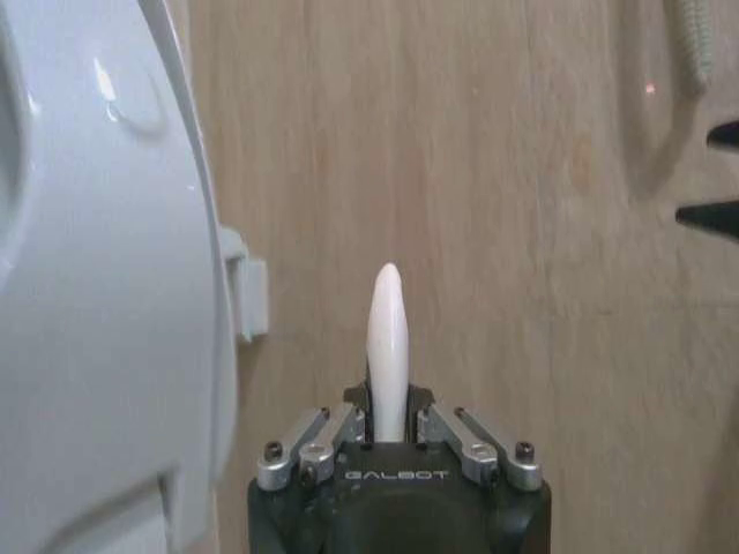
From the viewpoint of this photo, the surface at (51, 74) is 17.6 cm away.
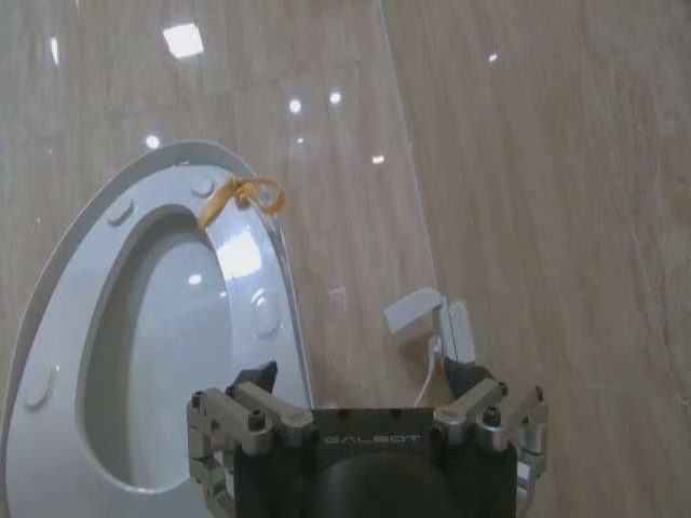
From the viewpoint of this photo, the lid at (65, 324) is 48.1 cm away.
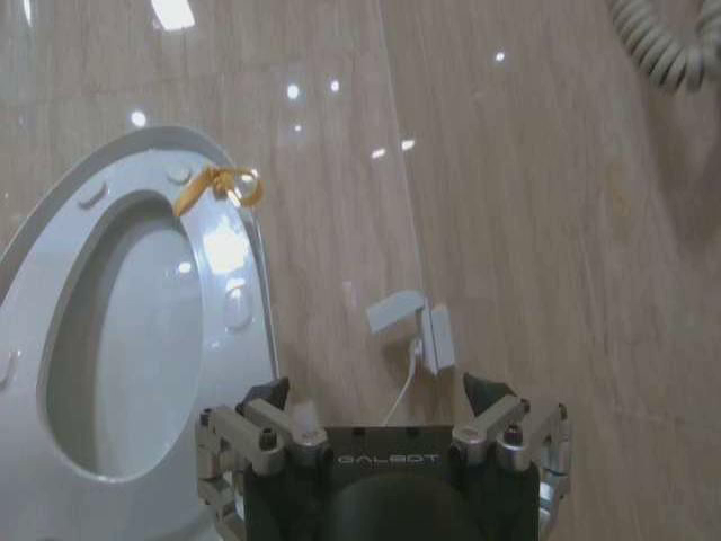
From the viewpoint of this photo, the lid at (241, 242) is 48.7 cm away.
